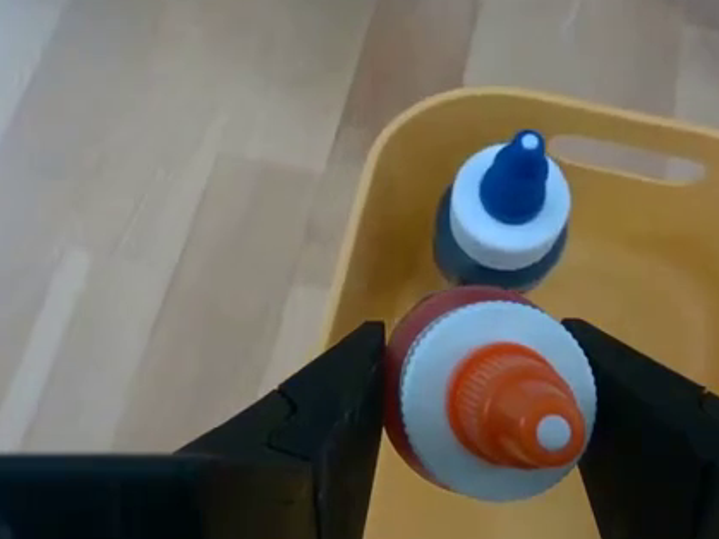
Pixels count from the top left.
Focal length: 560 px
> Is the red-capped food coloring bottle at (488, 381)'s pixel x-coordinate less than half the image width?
No
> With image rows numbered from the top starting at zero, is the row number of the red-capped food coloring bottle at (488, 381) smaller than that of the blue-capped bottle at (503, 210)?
No
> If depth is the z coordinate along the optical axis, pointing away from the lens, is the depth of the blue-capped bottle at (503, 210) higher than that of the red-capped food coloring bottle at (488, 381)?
Yes
